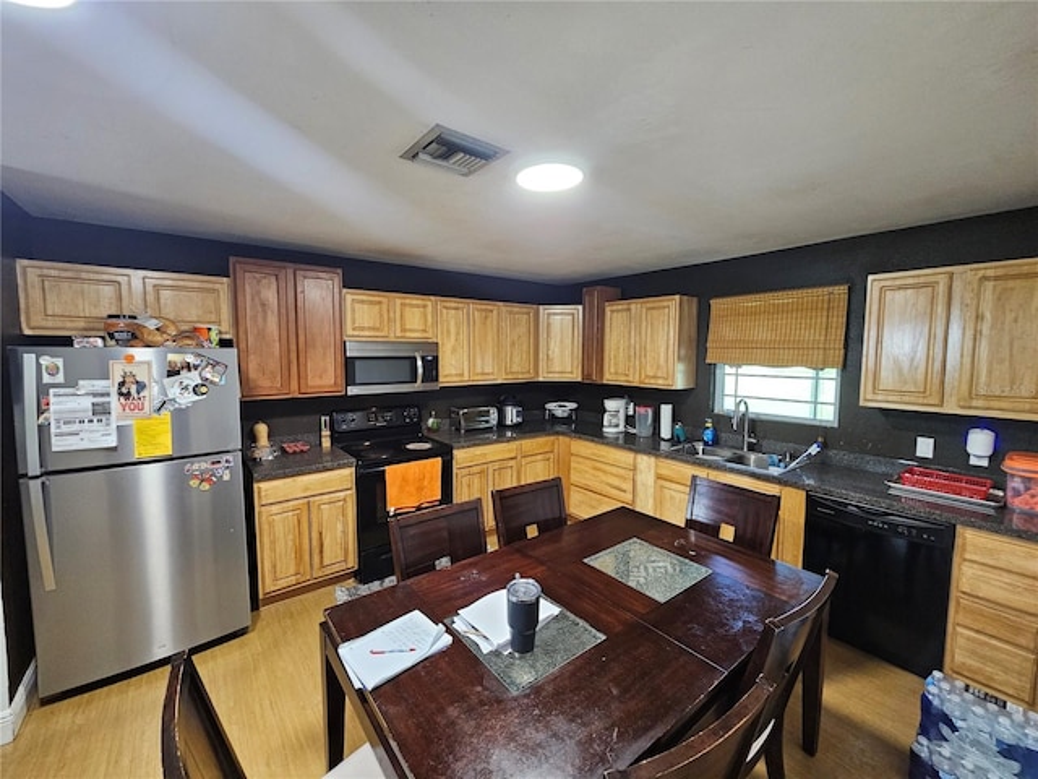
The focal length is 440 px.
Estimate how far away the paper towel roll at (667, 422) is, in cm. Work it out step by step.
Edge pixels: (666, 403), (666, 441)
True size ≈ 32.6 cm
Apparent size = 441 − 403 = 38 px
Distance from the camera = focal length × true size / apparent size = 440 × 32.6 / 38 = 377.5 cm
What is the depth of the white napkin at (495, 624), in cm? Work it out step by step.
Edge pixels: (480, 650), (553, 602)
True size ≈ 27.6 cm
Apparent size = √((553 − 480)² + (650 − 602)²) = 87 px
Distance from the camera = focal length × true size / apparent size = 440 × 27.6 / 87 = 139.6 cm
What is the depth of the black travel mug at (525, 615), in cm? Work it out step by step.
Edge pixels: (524, 577), (524, 654)
True size ≈ 21.6 cm
Apparent size = 654 − 577 = 77 px
Distance from the camera = focal length × true size / apparent size = 440 × 21.6 / 77 = 123.4 cm
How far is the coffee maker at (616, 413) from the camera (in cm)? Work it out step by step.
Edge pixels: (615, 397), (615, 433)
True size ≈ 33.8 cm
Apparent size = 433 − 397 = 36 px
Distance from the camera = focal length × true size / apparent size = 440 × 33.8 / 36 = 413.1 cm
